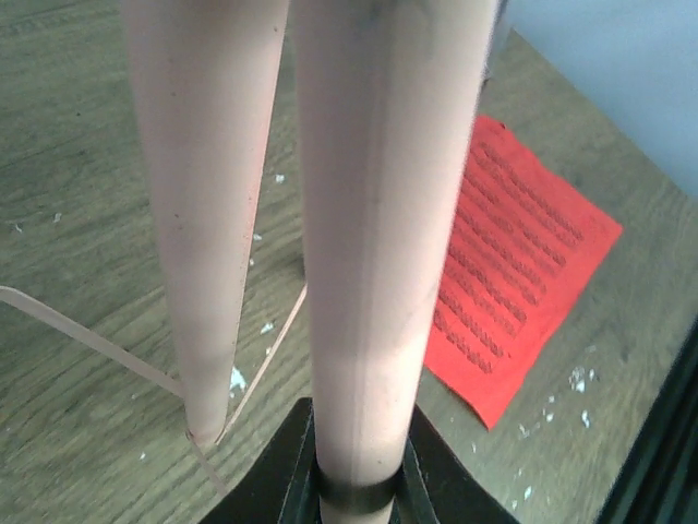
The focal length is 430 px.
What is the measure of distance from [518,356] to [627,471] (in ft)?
0.42

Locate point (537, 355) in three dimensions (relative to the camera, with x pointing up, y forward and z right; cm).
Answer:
(-7.9, 37.4, 16.2)

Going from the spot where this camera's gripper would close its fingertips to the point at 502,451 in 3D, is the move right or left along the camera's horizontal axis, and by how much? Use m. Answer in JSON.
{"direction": "right", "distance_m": 0.113}

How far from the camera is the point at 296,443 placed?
0.07 metres

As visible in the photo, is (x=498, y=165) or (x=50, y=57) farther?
(x=498, y=165)

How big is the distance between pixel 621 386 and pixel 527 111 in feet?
1.13

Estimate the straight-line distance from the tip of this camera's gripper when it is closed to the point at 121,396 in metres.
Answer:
0.22

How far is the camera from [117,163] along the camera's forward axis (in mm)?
330

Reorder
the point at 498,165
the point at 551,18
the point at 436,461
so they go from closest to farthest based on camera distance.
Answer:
the point at 436,461 < the point at 498,165 < the point at 551,18

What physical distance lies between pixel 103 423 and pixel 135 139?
0.719ft

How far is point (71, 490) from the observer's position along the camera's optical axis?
0.23m

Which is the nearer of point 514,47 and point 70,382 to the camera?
point 70,382

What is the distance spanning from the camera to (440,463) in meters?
0.06

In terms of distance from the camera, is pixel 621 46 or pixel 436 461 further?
pixel 621 46

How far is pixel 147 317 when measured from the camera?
28.7 centimetres

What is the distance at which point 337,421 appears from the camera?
6.2 centimetres

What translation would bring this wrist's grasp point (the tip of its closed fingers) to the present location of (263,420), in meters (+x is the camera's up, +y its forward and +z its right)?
(-0.067, 0.186, -0.060)

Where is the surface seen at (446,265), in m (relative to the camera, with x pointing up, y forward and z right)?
(0.000, 0.386, 0.084)

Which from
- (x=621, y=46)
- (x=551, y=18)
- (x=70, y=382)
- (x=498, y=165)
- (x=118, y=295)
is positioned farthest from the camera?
(x=551, y=18)

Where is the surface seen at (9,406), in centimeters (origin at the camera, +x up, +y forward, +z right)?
(-8.0, 24.1, -19.6)

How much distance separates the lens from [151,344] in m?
0.28

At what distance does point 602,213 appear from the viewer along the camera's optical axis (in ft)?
1.62

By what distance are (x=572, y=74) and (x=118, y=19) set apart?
2.003 feet

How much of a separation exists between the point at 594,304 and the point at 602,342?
4.0 cm

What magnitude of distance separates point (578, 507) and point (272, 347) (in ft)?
0.87

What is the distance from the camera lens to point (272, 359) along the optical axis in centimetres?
30.1

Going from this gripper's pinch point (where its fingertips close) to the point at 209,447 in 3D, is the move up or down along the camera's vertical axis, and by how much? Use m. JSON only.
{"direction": "down", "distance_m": 0.078}
